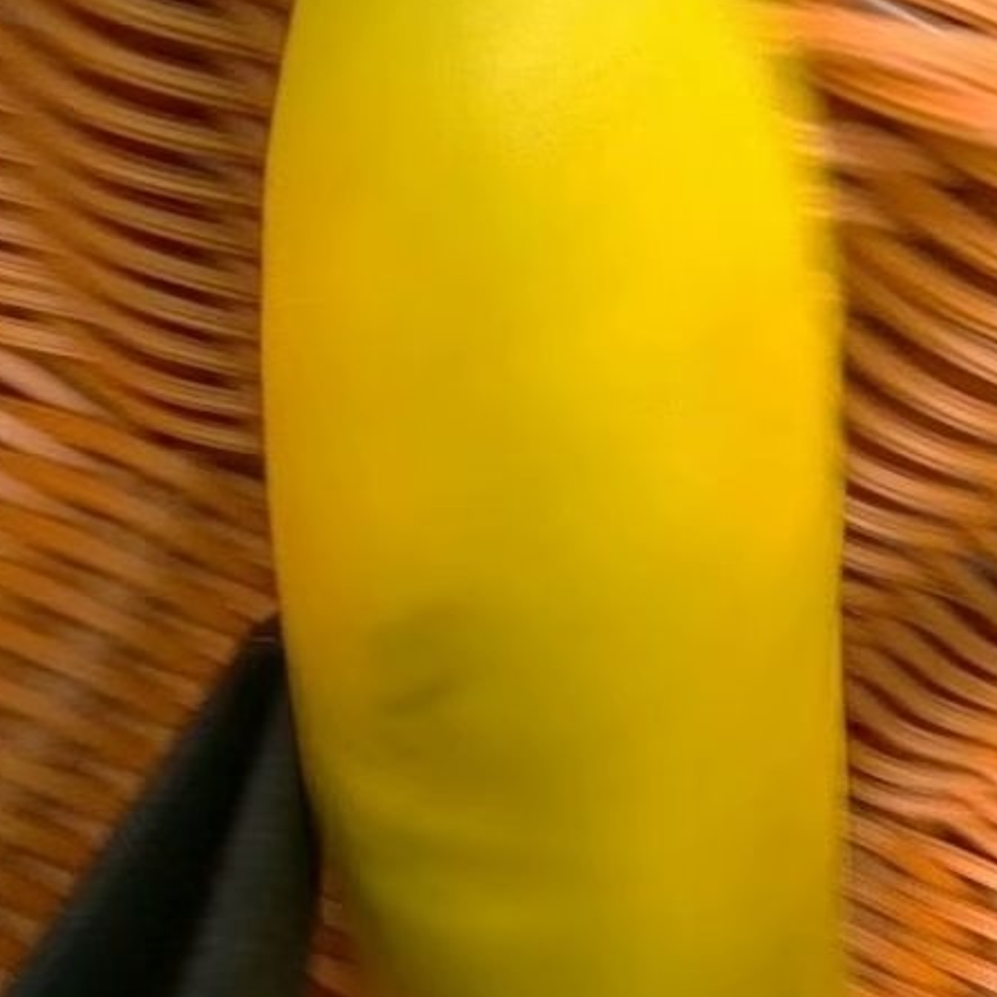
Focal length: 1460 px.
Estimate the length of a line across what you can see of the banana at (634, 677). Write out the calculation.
Actual size ~ 3.9 cm
Edge pixels: (296, 722), (839, 650)
Size in the image = sqrt((839 - 296)**2 + (722 - 650)**2) = 548 px
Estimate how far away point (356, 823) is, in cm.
10.4
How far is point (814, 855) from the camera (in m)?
0.108
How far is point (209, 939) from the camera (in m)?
0.092
